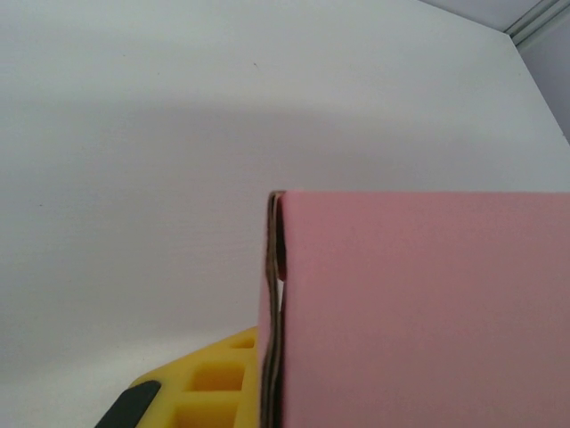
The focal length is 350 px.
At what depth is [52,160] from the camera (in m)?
0.183

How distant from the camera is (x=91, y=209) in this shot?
7.20 inches

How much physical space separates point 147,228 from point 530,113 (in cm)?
56.2

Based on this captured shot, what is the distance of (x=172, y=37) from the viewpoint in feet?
0.824

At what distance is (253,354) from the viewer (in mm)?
72

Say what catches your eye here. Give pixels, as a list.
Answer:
- pink card (419, 312)

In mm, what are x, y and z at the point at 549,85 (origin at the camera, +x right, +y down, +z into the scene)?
(465, -224, 602)

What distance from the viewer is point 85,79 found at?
8.20 inches

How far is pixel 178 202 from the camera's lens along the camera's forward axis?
20.7 cm

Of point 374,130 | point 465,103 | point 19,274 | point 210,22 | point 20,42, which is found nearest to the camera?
point 19,274

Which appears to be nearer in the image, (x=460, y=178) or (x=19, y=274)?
(x=19, y=274)

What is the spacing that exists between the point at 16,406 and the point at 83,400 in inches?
0.94

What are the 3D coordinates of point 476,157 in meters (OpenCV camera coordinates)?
(0.219, -0.064, 0.389)

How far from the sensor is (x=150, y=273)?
185 mm

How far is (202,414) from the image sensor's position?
0.058 meters

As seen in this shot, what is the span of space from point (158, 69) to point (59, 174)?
99 mm

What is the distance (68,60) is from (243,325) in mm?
189

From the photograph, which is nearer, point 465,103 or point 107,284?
point 107,284
